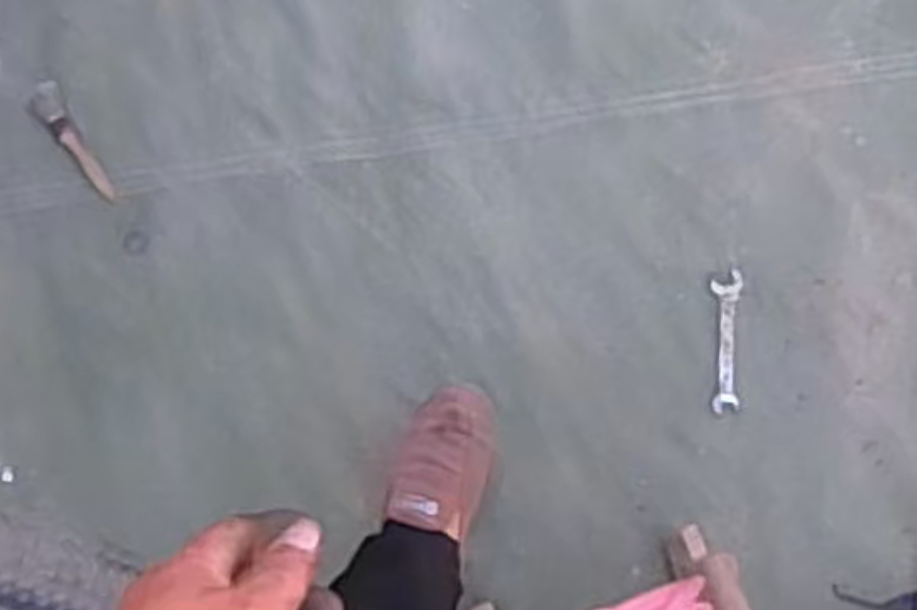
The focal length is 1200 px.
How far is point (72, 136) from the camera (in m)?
1.31
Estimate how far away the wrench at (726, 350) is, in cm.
125.9
